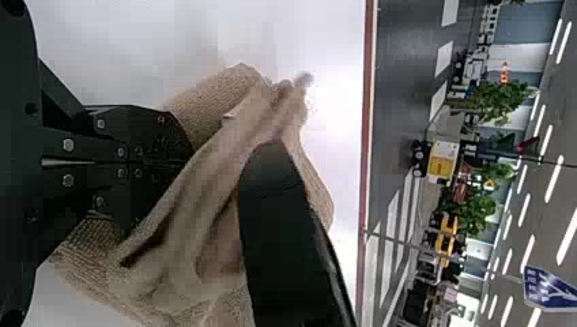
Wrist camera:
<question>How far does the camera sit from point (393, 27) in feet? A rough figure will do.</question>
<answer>10 feet</answer>
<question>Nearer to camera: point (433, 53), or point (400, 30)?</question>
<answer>Point (400, 30)</answer>
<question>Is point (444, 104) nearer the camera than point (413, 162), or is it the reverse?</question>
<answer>Point (413, 162)</answer>
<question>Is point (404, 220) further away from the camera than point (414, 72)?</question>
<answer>Yes</answer>
